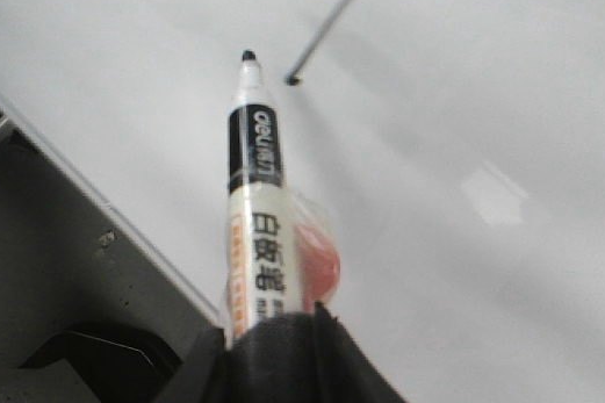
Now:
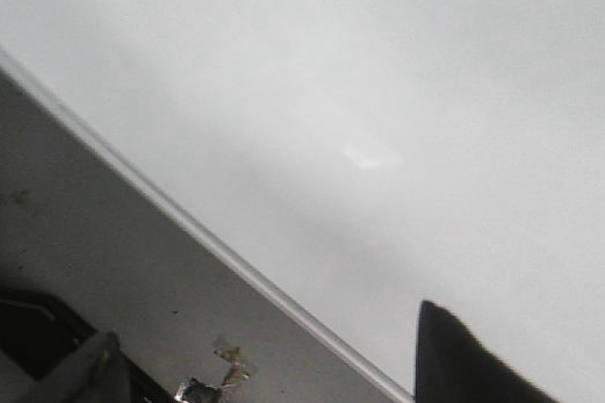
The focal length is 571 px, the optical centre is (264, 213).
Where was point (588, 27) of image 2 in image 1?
out of view
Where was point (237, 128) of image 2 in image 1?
hidden
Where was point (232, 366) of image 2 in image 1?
out of view
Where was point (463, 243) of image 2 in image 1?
out of view
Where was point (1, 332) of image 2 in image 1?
[98, 379]
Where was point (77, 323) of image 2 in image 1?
[176, 368]
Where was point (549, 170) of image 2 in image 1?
out of view
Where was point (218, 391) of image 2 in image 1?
out of view
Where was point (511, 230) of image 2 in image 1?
out of view
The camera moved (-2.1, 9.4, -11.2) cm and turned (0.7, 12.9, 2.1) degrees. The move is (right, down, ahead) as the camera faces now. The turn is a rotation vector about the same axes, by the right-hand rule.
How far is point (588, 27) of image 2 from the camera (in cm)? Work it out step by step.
Match in image 1: out of view, so can't triangulate
Estimated depth ≈ 25.2 cm
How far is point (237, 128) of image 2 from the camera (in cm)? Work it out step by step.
Match in image 1: hidden, so can't triangulate
Estimated depth ≈ 39.3 cm
